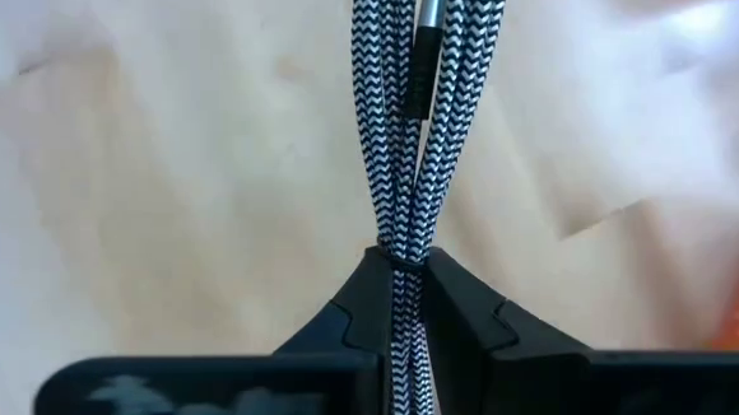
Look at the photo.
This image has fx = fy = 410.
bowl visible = 0
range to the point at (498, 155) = 163 millimetres
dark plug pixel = (416, 91)
